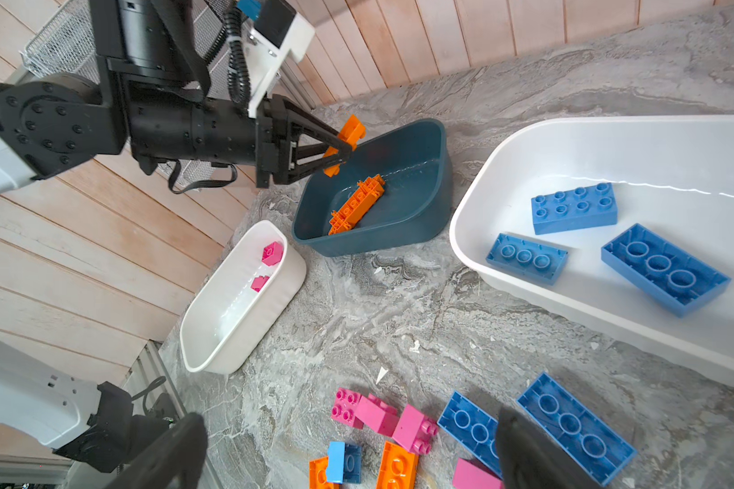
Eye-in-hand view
> A hand reaching in from which edge of the photo is less likely to knock the small blue brick near (584, 207), right or left?
a) left
b) right
a)
> Which side edge, left or right, could the white tub near (703, 175) reach only after the longer sideways trip?
a) left
b) right
a)
> If you pull the white tub near (703, 175) toward the centre of the photo, on which side of it are you, right or left?
a) left
b) right
a)
